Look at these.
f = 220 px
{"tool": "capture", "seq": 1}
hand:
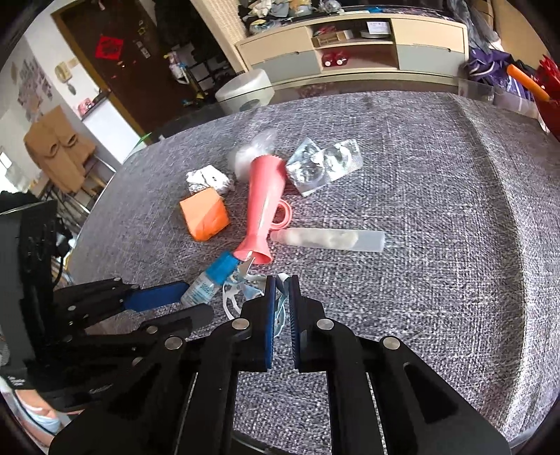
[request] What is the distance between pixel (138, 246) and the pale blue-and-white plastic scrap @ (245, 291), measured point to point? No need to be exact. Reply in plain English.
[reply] Roughly 217 mm in a straight line.
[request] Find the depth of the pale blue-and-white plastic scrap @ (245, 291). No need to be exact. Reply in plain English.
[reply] I'd say 116 mm.
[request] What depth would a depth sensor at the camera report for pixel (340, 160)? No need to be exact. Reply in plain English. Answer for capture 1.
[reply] It's roughly 163 mm from the lens.
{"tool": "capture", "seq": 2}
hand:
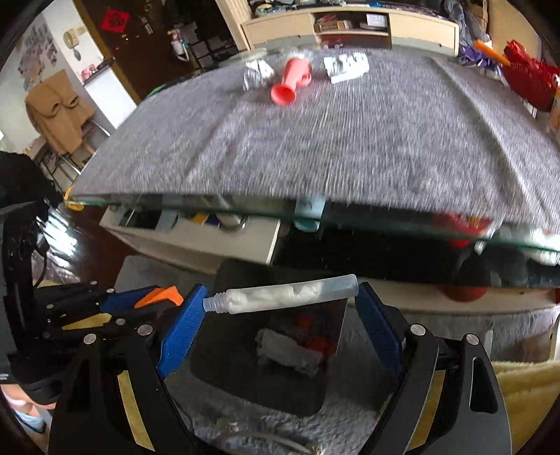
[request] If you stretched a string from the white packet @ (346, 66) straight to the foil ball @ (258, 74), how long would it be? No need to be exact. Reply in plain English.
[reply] roughly 118 mm
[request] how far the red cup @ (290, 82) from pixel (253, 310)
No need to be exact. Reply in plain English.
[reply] The distance is about 234 mm.
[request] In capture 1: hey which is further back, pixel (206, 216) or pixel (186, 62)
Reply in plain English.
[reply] It's pixel (186, 62).
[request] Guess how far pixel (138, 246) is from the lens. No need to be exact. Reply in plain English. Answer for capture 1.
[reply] Depth: 247 mm.
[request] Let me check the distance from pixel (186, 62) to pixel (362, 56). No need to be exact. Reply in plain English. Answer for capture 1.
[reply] It comes to 1579 mm.
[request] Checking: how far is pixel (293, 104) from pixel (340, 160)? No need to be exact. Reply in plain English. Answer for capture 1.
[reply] My estimate is 187 mm.
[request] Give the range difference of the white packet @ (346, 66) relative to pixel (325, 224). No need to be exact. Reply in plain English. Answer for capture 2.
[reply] Looks like 67 mm.
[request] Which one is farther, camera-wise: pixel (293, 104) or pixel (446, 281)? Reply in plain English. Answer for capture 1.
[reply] Pixel (293, 104) is the more distant one.
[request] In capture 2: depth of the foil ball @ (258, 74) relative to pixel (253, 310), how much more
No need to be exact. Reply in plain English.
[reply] About 126 mm further away.
